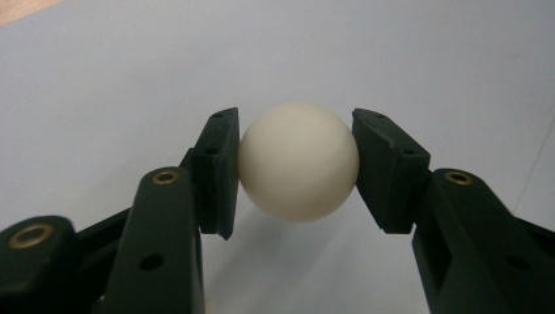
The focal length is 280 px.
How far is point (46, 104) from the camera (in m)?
0.153
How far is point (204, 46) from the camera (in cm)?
18.5
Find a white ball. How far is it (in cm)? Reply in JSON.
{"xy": [297, 147], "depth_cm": 9.7}
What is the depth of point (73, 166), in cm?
14.0
